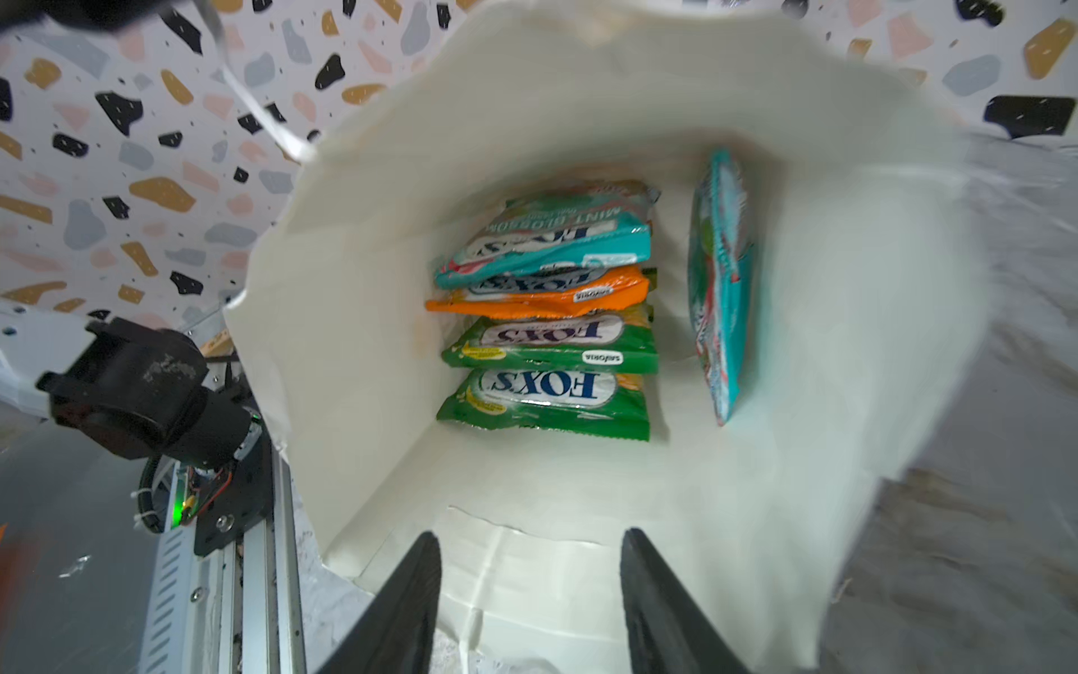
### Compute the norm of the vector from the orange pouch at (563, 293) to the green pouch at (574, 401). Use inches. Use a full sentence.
The actual distance between the orange pouch at (563, 293) and the green pouch at (574, 401) is close to 2.6 inches.

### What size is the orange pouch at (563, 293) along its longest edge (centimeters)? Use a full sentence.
The physical length of the orange pouch at (563, 293) comes to roughly 13.6 centimeters.

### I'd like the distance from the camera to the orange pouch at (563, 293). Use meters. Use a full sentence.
Measured from the camera, the orange pouch at (563, 293) is 0.226 meters away.

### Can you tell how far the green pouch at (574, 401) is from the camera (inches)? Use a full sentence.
Looking through the camera, the green pouch at (574, 401) is about 9.6 inches away.

